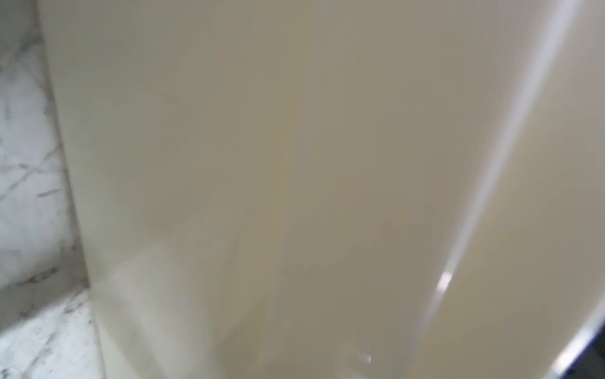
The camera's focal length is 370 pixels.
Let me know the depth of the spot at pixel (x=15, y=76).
Close to 64 mm.
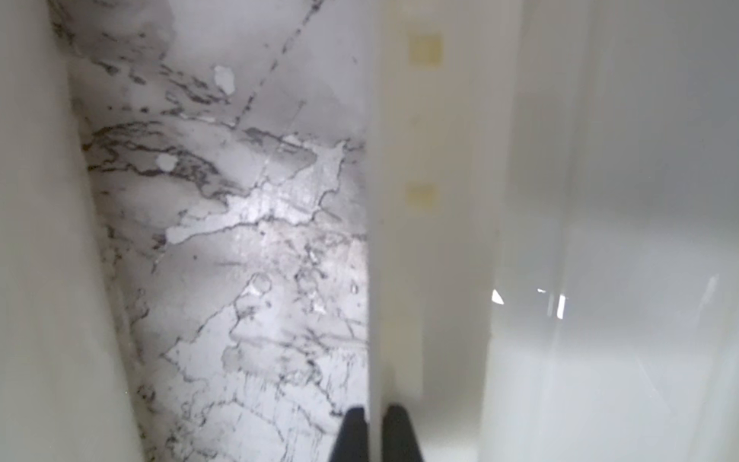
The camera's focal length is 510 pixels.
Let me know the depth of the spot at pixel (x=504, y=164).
Close to 97 mm.
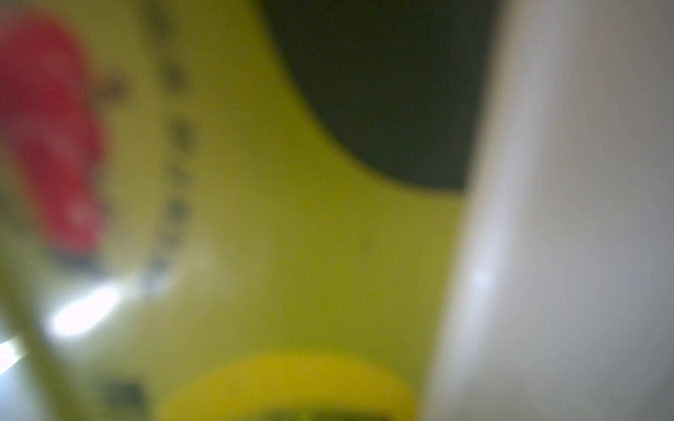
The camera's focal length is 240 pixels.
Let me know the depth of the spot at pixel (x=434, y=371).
Close to 69 mm.
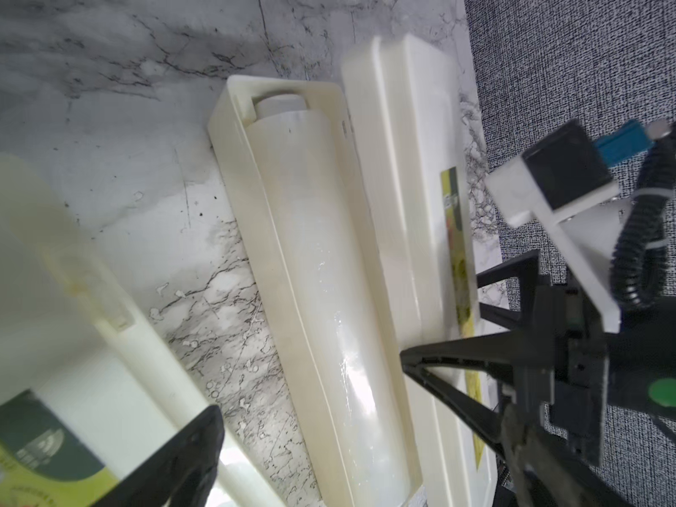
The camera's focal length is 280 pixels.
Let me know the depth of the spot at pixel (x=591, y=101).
Close to 412 mm.
